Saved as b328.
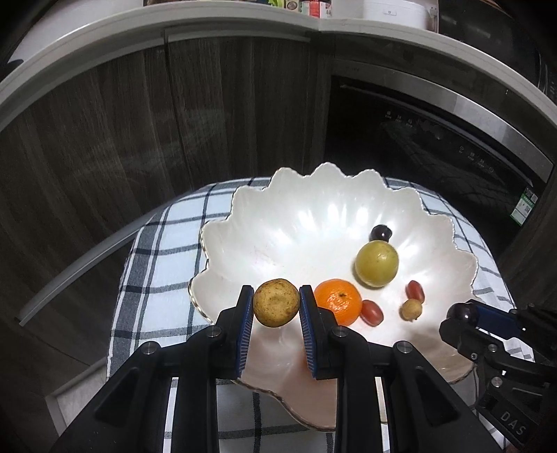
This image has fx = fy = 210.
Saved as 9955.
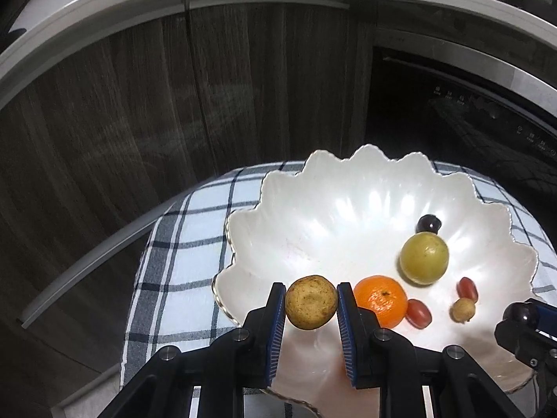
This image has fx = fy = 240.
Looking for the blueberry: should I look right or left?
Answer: right
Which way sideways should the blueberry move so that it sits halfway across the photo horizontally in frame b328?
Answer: left
